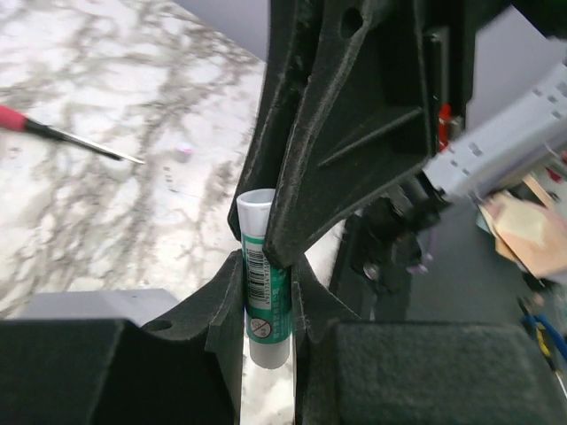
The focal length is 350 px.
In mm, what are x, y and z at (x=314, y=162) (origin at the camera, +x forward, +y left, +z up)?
(121, -10, 19)

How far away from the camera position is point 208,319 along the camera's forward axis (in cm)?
7.8

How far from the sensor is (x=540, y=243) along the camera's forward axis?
0.74 meters

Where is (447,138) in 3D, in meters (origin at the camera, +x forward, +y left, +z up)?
(0.142, -0.066, 0.032)

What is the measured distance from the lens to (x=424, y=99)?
128 millimetres

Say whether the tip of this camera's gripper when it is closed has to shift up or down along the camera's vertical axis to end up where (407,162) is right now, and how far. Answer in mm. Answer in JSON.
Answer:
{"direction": "up", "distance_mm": 41}

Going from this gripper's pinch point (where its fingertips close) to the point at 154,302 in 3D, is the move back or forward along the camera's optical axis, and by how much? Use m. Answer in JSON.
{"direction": "forward", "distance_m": 0.226}

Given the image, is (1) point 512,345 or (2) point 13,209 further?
(2) point 13,209

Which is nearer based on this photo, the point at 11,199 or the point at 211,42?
the point at 11,199

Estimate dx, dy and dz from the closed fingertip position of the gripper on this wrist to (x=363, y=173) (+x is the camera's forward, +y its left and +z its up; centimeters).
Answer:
(-0.8, -3.8, 3.7)

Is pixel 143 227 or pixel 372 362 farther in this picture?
pixel 143 227

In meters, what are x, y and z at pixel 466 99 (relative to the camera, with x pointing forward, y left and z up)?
(0.136, -0.071, 0.046)

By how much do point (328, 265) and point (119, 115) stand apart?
0.37m

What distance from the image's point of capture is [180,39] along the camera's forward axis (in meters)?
0.63

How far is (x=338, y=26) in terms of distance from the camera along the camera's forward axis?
0.11 m

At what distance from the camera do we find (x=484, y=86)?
2.171 ft

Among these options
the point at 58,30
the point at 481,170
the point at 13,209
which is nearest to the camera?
the point at 13,209

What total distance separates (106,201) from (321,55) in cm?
37.3

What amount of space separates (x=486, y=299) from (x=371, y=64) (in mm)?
650

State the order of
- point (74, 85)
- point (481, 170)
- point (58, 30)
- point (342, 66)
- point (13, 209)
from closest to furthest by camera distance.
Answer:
point (342, 66), point (13, 209), point (481, 170), point (74, 85), point (58, 30)

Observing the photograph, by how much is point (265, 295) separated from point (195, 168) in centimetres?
40.0

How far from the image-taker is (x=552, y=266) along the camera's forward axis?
0.70m

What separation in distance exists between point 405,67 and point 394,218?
432 mm

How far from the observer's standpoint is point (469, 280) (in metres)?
0.64

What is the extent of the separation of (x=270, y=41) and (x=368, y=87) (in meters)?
0.04

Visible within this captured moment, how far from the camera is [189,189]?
471mm

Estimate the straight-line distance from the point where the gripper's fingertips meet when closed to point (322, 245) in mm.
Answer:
386
